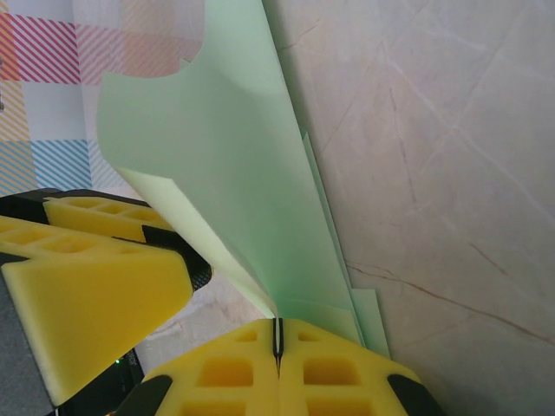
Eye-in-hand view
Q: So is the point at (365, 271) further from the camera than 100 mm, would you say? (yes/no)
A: no
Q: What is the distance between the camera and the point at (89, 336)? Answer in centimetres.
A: Close to 8.0 cm.
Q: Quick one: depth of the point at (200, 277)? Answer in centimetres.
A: It's roughly 11.0 cm from the lens.
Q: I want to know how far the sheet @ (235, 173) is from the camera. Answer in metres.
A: Looks like 0.103 m.
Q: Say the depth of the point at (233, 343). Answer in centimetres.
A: Around 7.5 cm.
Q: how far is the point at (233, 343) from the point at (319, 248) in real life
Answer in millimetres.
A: I get 30 mm.
